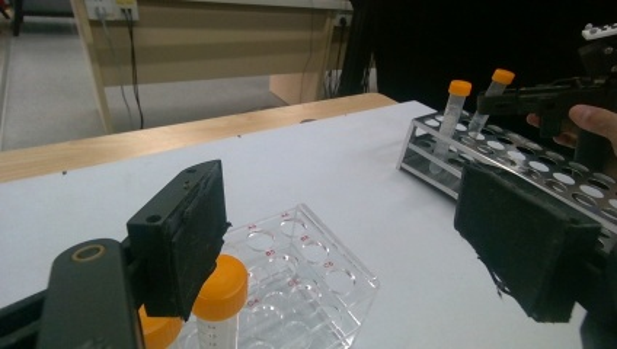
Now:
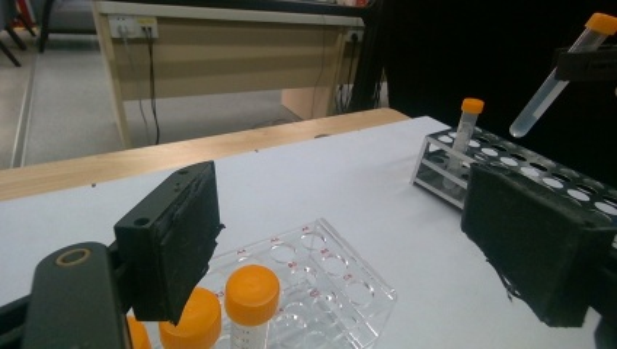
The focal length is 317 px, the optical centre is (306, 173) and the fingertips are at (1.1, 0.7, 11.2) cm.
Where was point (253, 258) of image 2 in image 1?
[230, 246]
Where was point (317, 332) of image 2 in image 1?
[298, 322]
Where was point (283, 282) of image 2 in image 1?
[259, 272]
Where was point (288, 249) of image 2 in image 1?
[267, 236]
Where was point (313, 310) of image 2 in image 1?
[293, 299]
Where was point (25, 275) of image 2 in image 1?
out of view
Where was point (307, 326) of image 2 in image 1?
[284, 317]
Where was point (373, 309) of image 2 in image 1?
[354, 297]
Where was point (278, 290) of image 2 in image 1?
[246, 281]
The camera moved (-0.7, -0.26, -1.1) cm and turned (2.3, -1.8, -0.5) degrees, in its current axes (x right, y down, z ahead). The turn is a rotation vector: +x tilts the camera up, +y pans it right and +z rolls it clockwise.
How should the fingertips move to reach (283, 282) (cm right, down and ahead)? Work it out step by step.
Match in image 1: (259, 272)
Lens distortion: small
With the camera's turn undone = (259, 272) rotated by (-2.3, 1.8, 0.5) degrees = (268, 285)
Disparity in x = 268 - 283 = -15 px
Pixels from centre = 268 - 306 = -38 px
Depth = (focal length · move right - pixels from centre · move ahead) / disparity = (317 · (-0.7) - (-38) · (-1.1)) / (-15) = (-221.9 - 41.8) / (-15) = -263.7 / (-15) = 17.6 cm
Right of the camera = (x - centre x) · depth / focal length = (283 - 306) · 17.6 / 317 = -1.3 cm
Down from the camera = (y - centre y) · depth / focal length = (282 - 173) · 17.6 / 317 = 6.1 cm
From the fingertips = (right, down, depth) - fingertips = (-1.3, 6.1, 17.6) - (1.1, 0.7, 11.2) = (-2.4, 5.4, 6.4) cm
Between the fingers? no
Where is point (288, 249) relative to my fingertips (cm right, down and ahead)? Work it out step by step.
Match in image 1: (267, 236)
Lens distortion: small
With the camera's turn undone = (267, 236) rotated by (-2.3, 1.8, 0.5) degrees = (276, 249)
Disparity in x = 276 - 288 = -12 px
Pixels from centre = 276 - 306 = -30 px
Depth = (focal length · move right - pixels from centre · move ahead) / disparity = (317 · (-0.7) - (-30) · (-1.1)) / (-12) = (-221.9 - 33) / (-12) = -254.9 / (-12) = 21.2 cm
Right of the camera = (x - centre x) · depth / focal length = (288 - 306) · 21.2 / 317 = -1.2 cm
Down from the camera = (y - centre y) · depth / focal length = (249 - 173) · 21.2 / 317 = 5.1 cm
From the fingertips = (right, down, depth) - fingertips = (-1.2, 5.1, 21.2) - (1.1, 0.7, 11.2) = (-2.3, 4.4, 10.0) cm
Between the fingers? no
